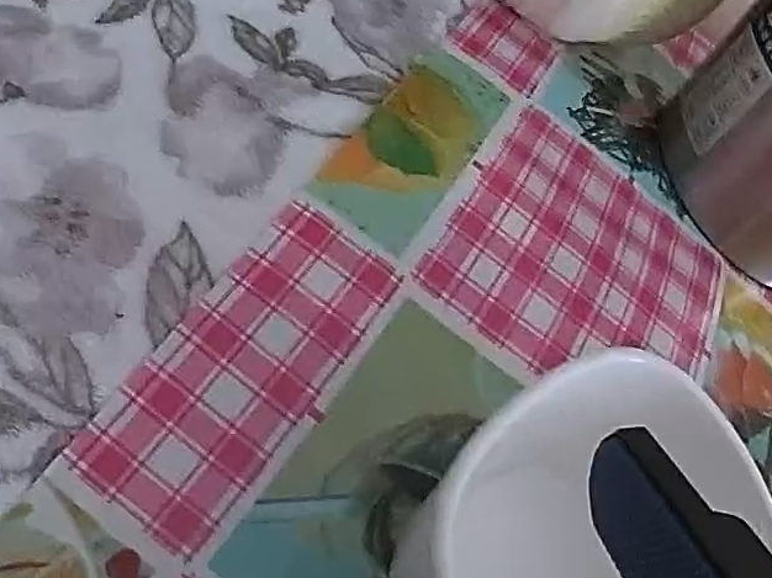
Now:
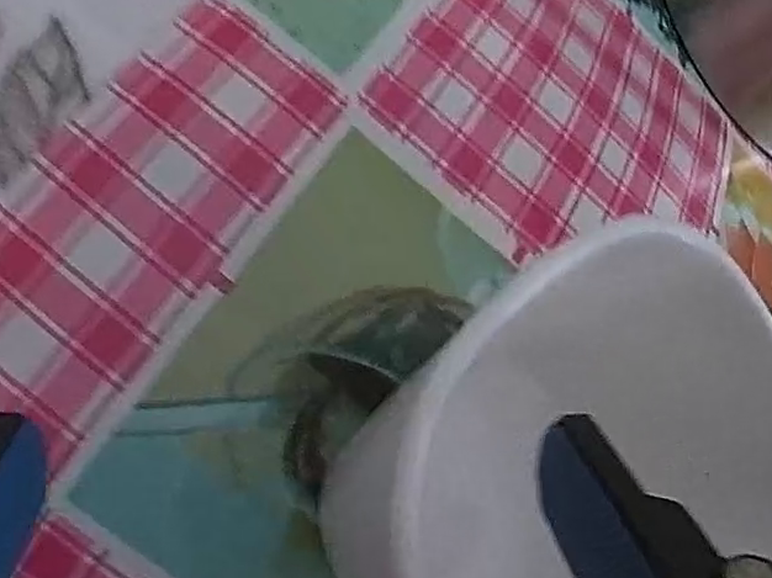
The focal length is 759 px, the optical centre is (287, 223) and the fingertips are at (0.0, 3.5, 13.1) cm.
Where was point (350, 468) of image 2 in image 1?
[409, 542]
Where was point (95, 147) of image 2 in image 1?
[220, 318]
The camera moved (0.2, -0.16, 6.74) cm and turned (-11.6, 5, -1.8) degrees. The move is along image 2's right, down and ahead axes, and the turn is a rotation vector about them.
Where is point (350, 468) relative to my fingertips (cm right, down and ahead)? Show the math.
In image 1: (409, 542)
Lens distortion: too large to triangulate
Depth ~ 13.8 cm
Right of the camera ~ 1.2 cm
Down from the camera ~ 4.6 cm
Offset = (right, down, depth) - fingertips = (1.2, 4.6, 13.8) - (0.0, 3.5, 13.1) = (1.2, 1.1, 0.7) cm
Between the fingers? maybe
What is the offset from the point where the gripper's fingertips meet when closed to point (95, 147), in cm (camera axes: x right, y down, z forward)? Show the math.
In image 1: (220, 318)
Lens distortion: too large to triangulate
Depth ~ 17.0 cm
Right of the camera = (x - centre x) * depth / focal length = (95 - 287) * 17.0 / 759 = -4.3 cm
Down from the camera = (y - centre y) * depth / focal length = (147 - 223) * 17.0 / 759 = -1.7 cm
Offset = (right, down, depth) - fingertips = (-4.3, -1.7, 17.0) - (0.0, 3.5, 13.1) = (-4.3, -5.2, 3.9) cm
Between the fingers? no
